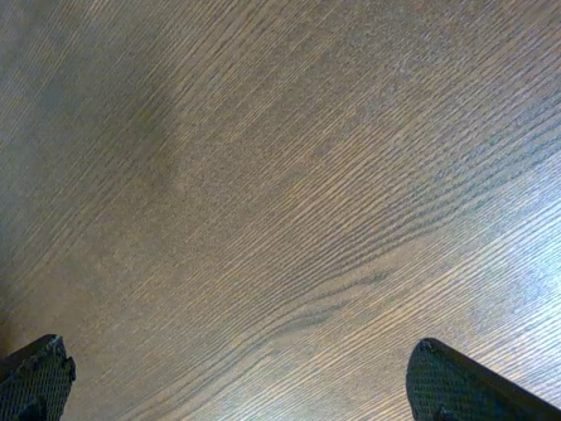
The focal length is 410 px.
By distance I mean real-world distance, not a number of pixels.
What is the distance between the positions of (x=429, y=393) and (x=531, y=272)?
0.20m

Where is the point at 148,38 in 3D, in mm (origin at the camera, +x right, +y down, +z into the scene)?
(-94, -123, 281)

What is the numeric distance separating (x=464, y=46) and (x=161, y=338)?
0.29 m

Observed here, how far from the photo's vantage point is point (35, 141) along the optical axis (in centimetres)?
31.7

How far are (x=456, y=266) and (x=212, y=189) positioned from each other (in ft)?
0.55

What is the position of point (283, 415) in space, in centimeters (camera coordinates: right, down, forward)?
(0.1, 15.4, 30.9)

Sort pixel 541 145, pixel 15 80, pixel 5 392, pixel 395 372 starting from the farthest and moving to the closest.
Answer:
pixel 15 80 → pixel 395 372 → pixel 541 145 → pixel 5 392

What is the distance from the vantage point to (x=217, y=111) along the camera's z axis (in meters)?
0.28

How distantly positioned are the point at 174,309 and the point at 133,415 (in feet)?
0.37

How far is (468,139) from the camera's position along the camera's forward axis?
0.823 ft

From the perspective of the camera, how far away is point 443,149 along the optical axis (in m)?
0.26

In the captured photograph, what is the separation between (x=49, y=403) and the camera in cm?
8.2

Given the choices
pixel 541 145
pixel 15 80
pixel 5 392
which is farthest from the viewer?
pixel 15 80

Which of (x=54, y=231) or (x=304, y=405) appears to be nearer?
(x=304, y=405)

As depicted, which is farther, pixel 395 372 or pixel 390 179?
pixel 395 372

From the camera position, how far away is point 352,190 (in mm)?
270

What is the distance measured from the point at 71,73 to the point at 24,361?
287mm

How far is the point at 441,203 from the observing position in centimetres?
26.0

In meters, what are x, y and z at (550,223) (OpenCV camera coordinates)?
(0.154, 0.008, 0.250)

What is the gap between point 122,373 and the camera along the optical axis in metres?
0.34

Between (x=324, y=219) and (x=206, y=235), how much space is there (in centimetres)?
8.7

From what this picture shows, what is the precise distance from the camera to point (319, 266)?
0.929 feet

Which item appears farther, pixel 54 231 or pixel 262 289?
pixel 54 231
